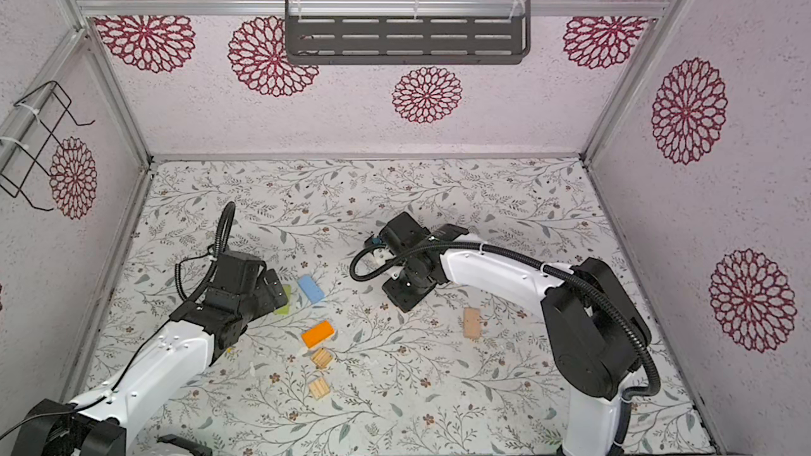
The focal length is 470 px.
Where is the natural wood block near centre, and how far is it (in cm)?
(322, 358), 88.4 cm
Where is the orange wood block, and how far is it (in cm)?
(312, 336), 92.6 cm
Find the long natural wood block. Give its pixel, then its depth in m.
(471, 315), 0.948 m
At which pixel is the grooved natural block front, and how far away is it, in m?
(319, 388), 0.851 m
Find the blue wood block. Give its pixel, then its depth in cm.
(313, 290), 98.3 cm
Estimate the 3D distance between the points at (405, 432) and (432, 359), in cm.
14.3
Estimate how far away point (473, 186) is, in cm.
118.8
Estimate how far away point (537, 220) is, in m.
1.116
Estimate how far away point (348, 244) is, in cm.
106.8
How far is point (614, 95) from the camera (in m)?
1.126
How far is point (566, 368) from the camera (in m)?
0.535
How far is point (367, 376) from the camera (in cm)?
87.7
